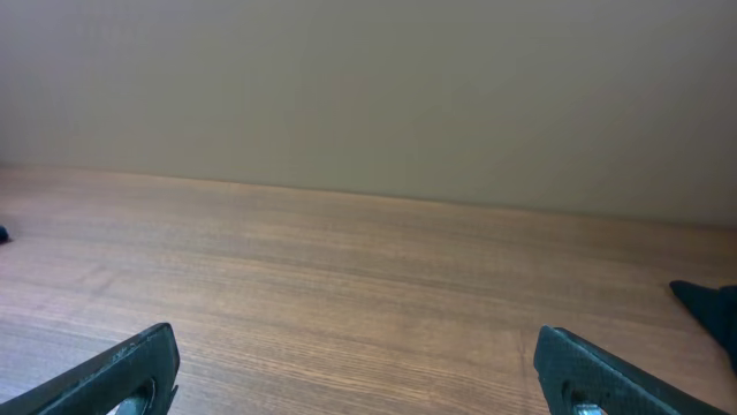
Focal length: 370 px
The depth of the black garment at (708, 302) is 38.7 centimeters.
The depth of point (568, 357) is 8.2 centimeters.
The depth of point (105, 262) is 45.6 centimeters.
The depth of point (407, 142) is 59.0 centimeters.
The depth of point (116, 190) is 65.5 centimeters.
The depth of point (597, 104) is 51.0 centimeters.
